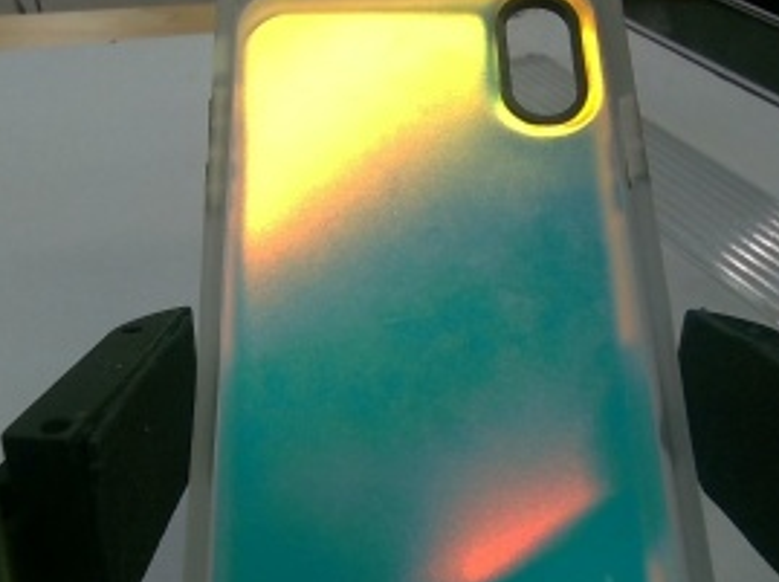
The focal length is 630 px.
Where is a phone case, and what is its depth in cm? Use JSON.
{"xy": [441, 499], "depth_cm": 8.0}
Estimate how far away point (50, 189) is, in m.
0.246
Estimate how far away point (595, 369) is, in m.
0.085
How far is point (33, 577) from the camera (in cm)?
7.0
